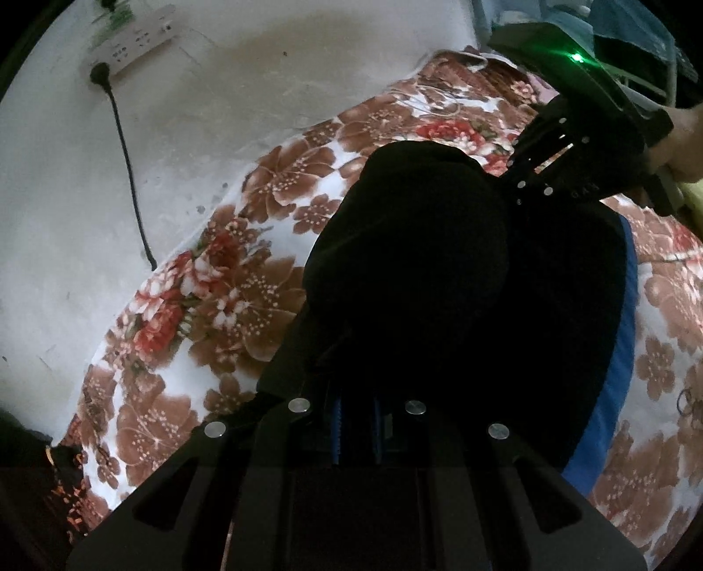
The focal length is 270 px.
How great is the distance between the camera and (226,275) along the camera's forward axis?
40.2 centimetres

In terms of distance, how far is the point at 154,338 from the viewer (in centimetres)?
34.3

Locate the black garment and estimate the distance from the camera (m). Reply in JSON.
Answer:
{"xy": [438, 272], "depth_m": 0.129}

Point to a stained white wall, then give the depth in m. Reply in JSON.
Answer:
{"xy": [219, 132], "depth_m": 0.385}

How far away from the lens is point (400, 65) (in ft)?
1.831

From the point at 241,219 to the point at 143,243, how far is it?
19.8cm

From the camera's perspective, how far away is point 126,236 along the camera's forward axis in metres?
0.342

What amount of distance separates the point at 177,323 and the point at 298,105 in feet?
1.573

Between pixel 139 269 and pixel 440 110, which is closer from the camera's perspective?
pixel 139 269

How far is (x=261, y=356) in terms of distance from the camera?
0.327 m

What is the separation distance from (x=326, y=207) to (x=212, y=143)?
25.2 centimetres

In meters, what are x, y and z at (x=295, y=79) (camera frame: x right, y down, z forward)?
(-0.124, -0.433, 0.421)

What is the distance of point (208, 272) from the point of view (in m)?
0.403

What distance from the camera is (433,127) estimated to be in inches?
19.66

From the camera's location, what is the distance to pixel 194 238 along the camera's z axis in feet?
1.418

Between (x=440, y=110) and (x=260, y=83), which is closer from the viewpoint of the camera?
(x=260, y=83)

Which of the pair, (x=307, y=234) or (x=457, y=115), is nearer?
(x=307, y=234)

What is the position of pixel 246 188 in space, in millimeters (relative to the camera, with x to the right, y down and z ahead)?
(-207, -192, 456)

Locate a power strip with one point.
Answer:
[136, 41]

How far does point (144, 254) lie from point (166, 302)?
4.46 inches
